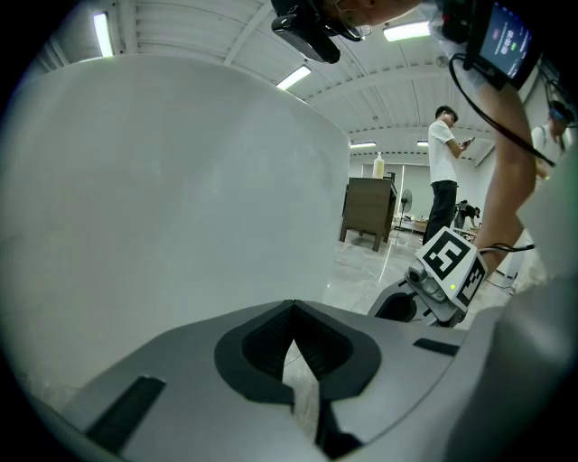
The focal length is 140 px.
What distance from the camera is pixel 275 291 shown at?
305 millimetres

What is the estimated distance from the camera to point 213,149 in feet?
0.53

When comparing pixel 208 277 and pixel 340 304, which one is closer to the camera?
pixel 208 277

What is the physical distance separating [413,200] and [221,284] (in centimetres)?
595.0

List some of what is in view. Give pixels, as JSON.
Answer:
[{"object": "bathtub", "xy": [163, 198]}]

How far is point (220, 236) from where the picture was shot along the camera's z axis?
0.21m

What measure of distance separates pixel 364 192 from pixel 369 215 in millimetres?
246

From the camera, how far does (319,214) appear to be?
0.31 metres

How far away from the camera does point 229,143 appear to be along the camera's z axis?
0.555 ft

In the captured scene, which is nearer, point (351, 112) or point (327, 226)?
point (327, 226)

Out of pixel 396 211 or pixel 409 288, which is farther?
pixel 396 211

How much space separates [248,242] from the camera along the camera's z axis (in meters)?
0.24

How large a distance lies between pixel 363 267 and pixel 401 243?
1580 mm

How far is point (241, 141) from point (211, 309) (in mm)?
303

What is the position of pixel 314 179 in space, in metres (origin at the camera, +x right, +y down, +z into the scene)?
(0.050, -0.112, 0.275)

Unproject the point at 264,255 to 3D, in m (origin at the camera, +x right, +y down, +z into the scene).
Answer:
(-0.053, 0.047, 0.263)

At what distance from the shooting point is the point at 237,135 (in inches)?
6.77

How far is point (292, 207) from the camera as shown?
262 mm
